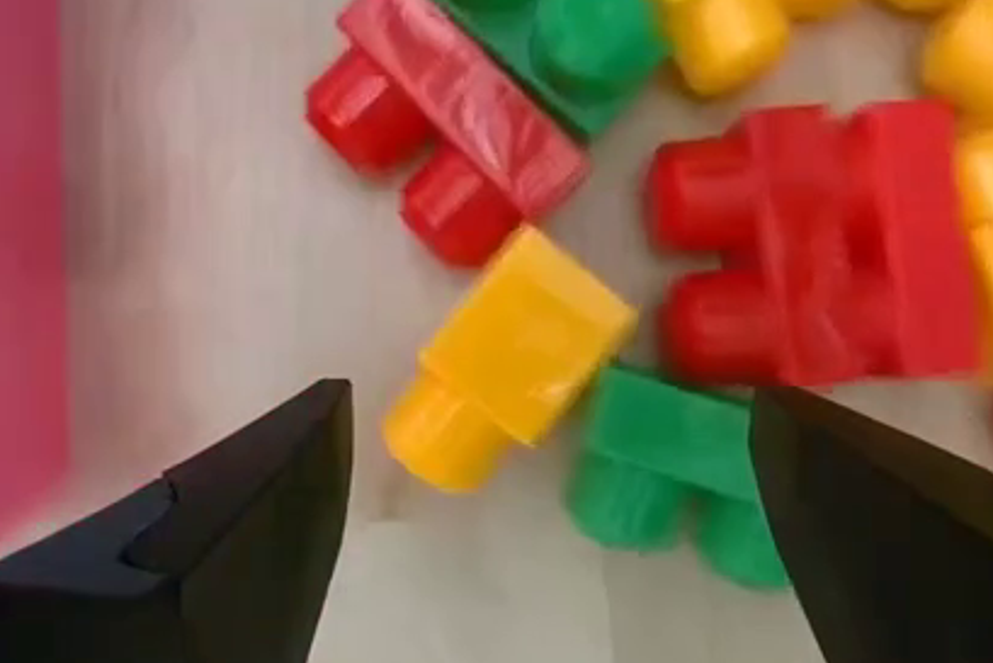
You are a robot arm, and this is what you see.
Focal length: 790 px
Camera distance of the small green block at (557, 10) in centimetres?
16.7 cm.

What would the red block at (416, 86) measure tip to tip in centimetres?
5.6 cm.

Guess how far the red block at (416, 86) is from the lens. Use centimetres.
16.8 cm.

